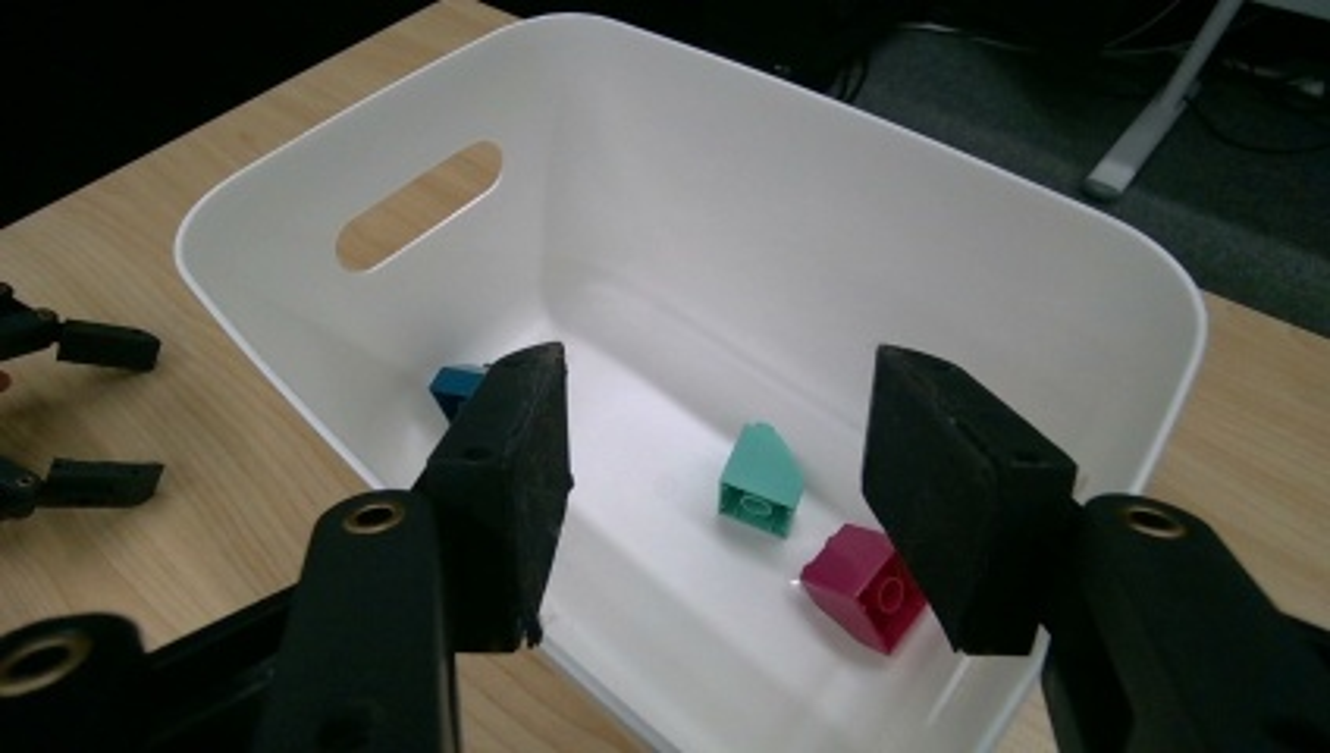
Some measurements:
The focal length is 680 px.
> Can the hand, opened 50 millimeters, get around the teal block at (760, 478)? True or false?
True
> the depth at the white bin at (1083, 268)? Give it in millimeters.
Its depth is about 197 millimeters.
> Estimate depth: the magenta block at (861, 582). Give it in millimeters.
About 246 millimeters from the camera.
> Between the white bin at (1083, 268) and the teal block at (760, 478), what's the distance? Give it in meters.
Around 0.132 meters, point to point.
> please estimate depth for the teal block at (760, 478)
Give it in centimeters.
26.9 centimeters from the camera.
